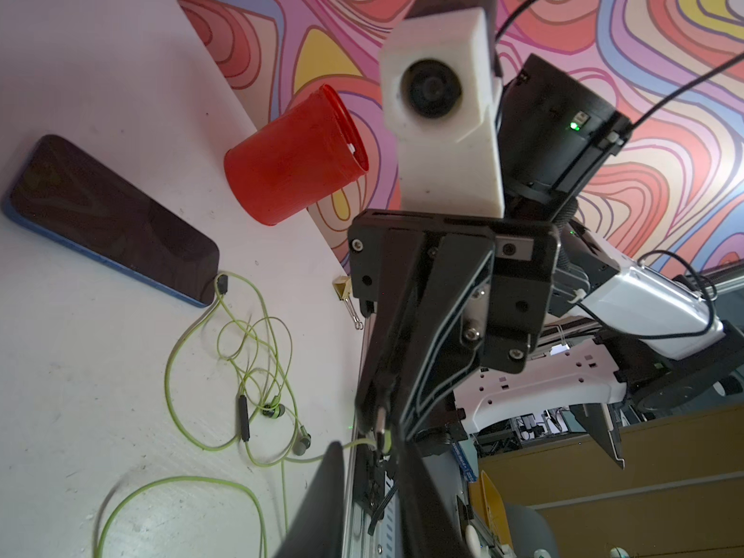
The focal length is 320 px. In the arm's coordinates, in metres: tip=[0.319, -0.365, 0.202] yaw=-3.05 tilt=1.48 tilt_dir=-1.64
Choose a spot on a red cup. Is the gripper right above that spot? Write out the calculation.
Red cup: pixel (294, 161)
Where the gripper would land: (21, 556)
Error right in the picture ≈ -0.019 m (measured in the arm's xy plane; from this camera angle, the point appears right of the landing spot)
Error up in the picture ≈ 0.328 m
Picture right, in the arm's axes = (cos(yaw), sin(yaw)) = (cos(-3.05), sin(-3.05)) = (-0.996, -0.091)
Picture up, in the arm's axes = (-sin(yaw), cos(yaw)) = (0.091, -0.996)
Move = error right · picture right + error up · picture up = -0.019 · (-0.996, -0.091) + 0.328 · (0.091, -0.996) = (0.049, -0.325) m
Goal = tip + move = (0.319, -0.365) + (0.049, -0.325) = (0.368, -0.690) m
Distance to move = √(0.049² + (-0.325)²) = 0.329 m
Lined up (within 0.02 m)? 0.329 ≥ 0.02, so no
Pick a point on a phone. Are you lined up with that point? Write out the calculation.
Phone: pixel (69, 199)
Where the gripper would land: (21, 556)
Error right in the picture ≈ -0.104 m (measured in the arm's xy plane; from this camera angle, the point appears right of the landing spot)
Error up in the picture ≈ 0.159 m
Picture right, in the arm's axes = (cos(yaw), sin(yaw)) = (cos(-3.05), sin(-3.05)) = (-0.996, -0.091)
Picture up, in the arm's axes = (-sin(yaw), cos(yaw)) = (0.091, -0.996)
Move = error right · picture right + error up · picture up = -0.104 · (-0.996, -0.091) + 0.159 · (0.091, -0.996) = (0.118, -0.149) m
Goal = tip + move = (0.319, -0.365) + (0.118, -0.149) = (0.437, -0.514) m
Distance to move = √(0.118² + (-0.149)²) = 0.190 m
Lined up (within 0.02 m)? 0.190 ≥ 0.02, so no
